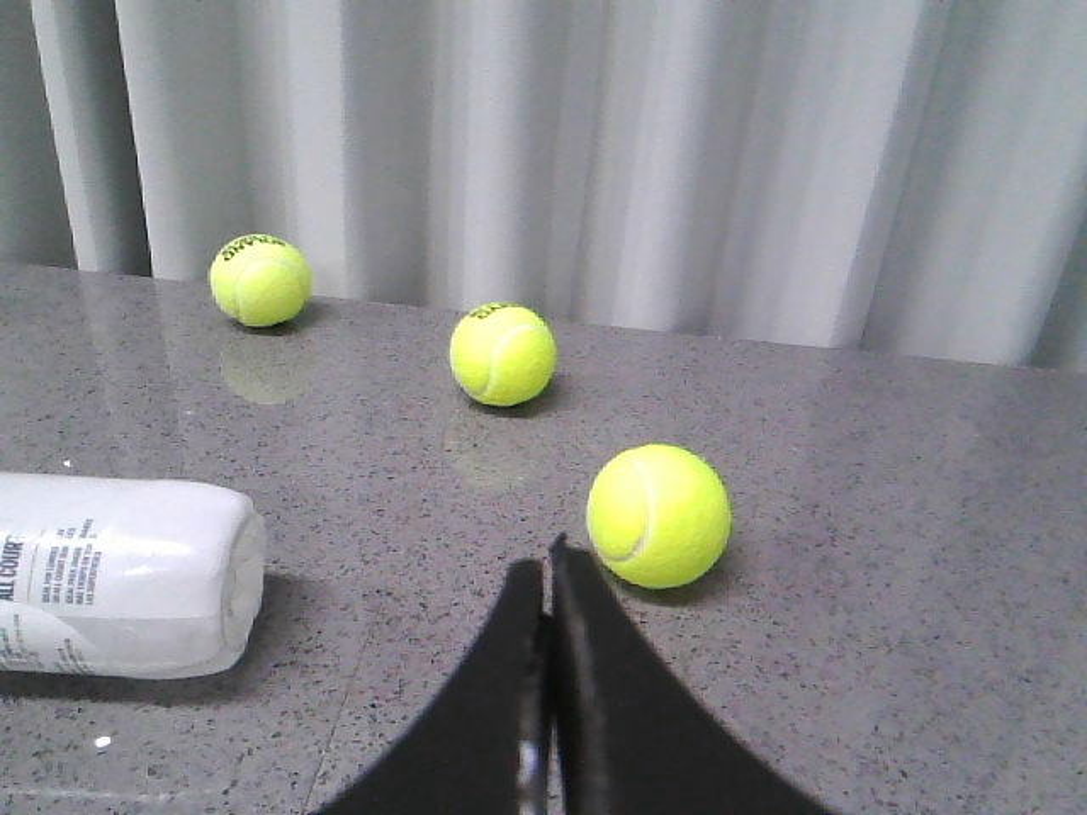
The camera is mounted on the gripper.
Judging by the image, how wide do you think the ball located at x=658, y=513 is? 66 millimeters.
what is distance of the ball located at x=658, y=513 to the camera 369 millimeters.
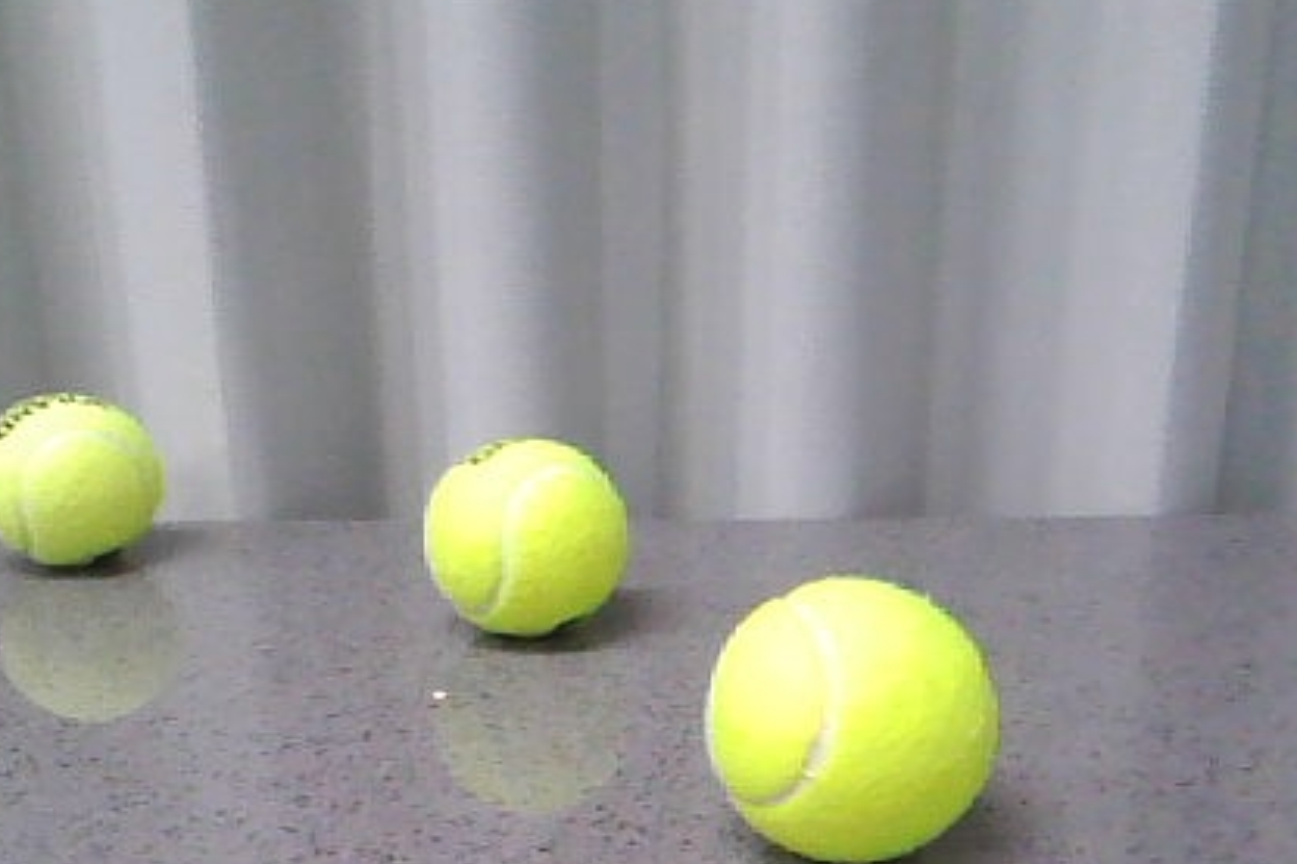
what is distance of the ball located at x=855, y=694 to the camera 333 millimeters.
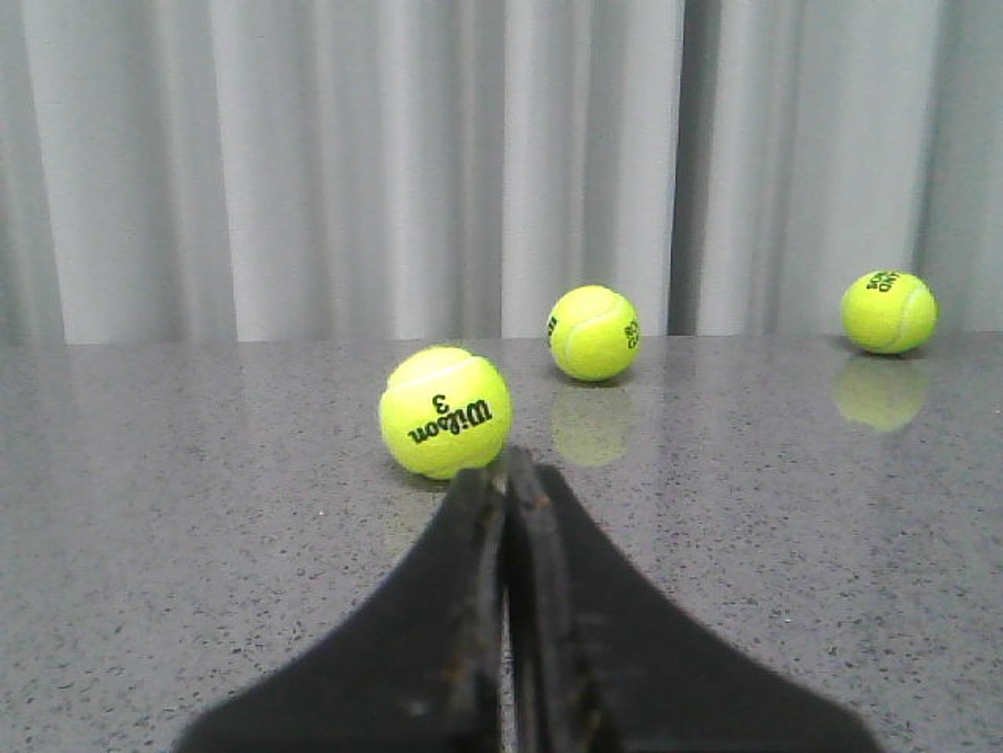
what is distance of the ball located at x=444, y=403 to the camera 371 millimeters.
